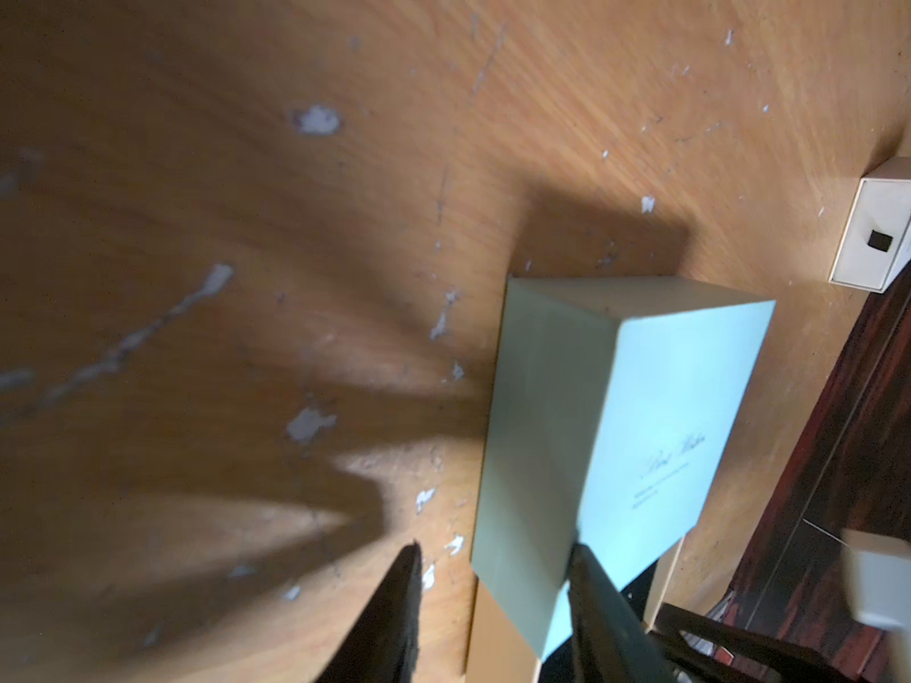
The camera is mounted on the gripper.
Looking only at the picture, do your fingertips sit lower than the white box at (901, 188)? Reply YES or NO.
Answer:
YES.
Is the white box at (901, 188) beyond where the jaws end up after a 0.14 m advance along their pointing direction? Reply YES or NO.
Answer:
YES.
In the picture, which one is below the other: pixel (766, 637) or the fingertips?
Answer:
Pixel (766, 637).
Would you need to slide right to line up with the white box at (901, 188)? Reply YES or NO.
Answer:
YES.
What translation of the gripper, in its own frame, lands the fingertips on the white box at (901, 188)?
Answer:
Right 0.304 m / up 0.057 m / forward 0.232 m.
